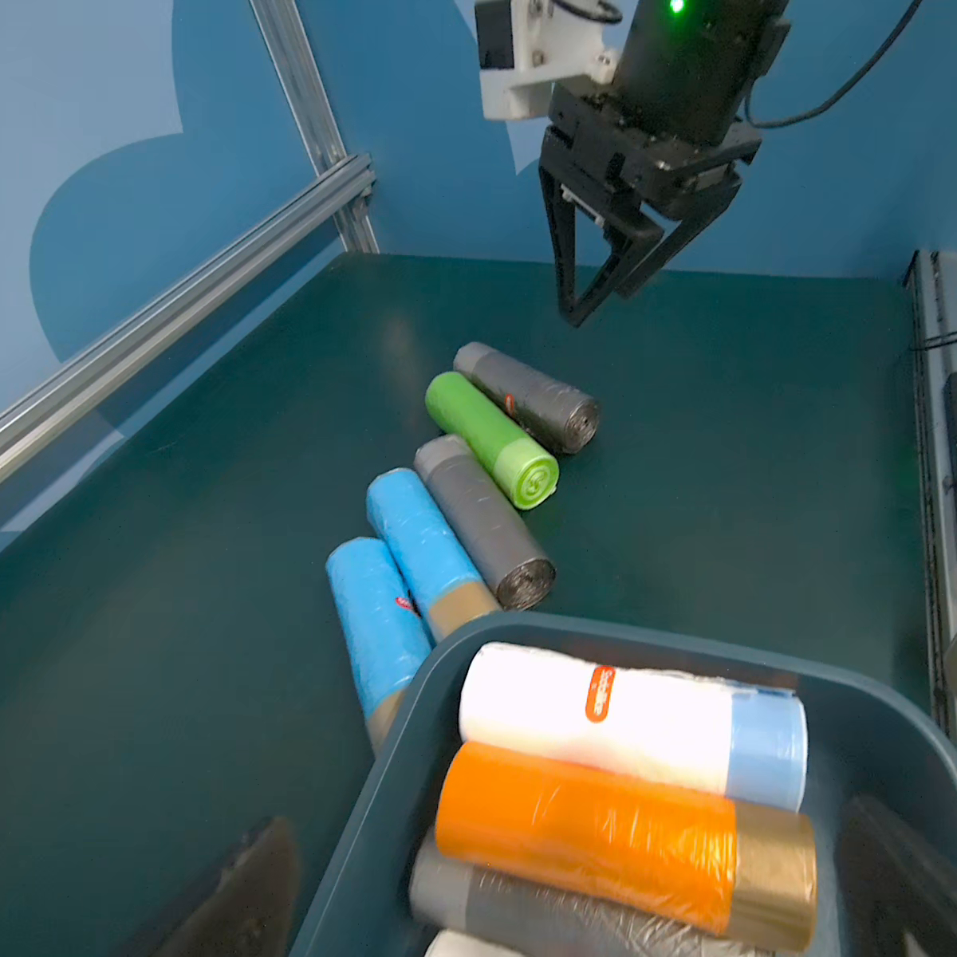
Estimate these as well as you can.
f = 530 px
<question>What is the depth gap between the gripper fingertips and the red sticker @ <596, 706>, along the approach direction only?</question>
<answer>Around 4.2 inches.</answer>
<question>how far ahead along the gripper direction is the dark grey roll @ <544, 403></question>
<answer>Around 14.2 inches.</answer>
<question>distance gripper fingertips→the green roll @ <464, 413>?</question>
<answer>Around 14.8 inches.</answer>
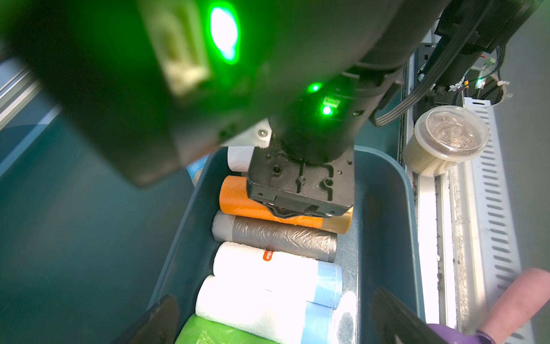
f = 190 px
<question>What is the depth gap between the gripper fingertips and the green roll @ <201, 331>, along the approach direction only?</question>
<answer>Around 2.0 inches.</answer>
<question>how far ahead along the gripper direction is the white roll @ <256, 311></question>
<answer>Around 2.4 inches.</answer>
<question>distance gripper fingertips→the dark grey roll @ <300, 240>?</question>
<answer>Around 5.4 inches.</answer>
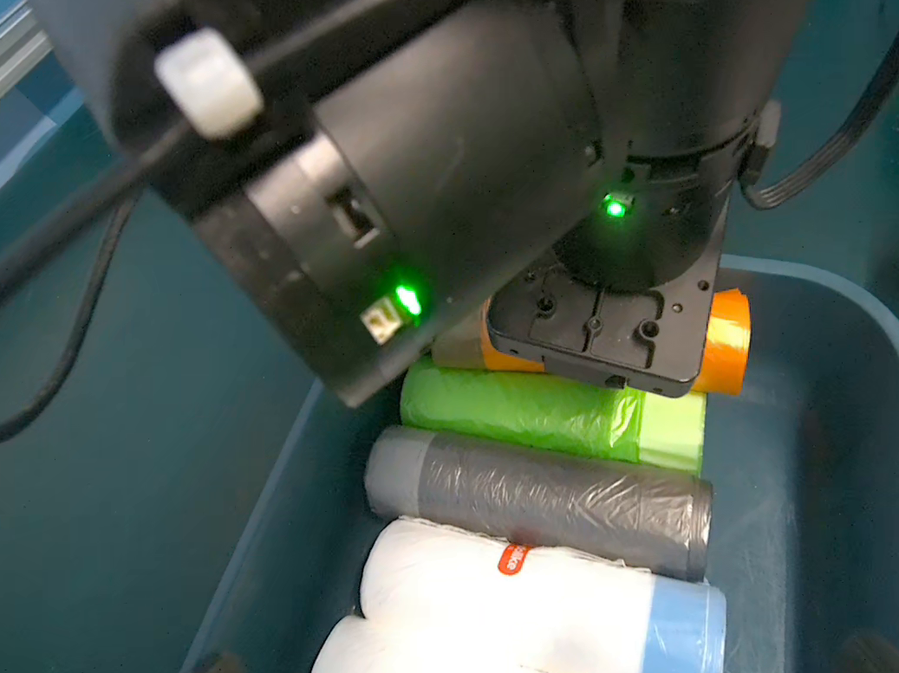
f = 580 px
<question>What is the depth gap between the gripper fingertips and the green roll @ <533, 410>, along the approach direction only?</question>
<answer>Around 6.1 inches.</answer>
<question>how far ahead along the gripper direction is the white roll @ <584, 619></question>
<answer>Around 3.3 inches.</answer>
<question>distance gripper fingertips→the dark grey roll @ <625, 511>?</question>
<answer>Around 5.9 inches.</answer>
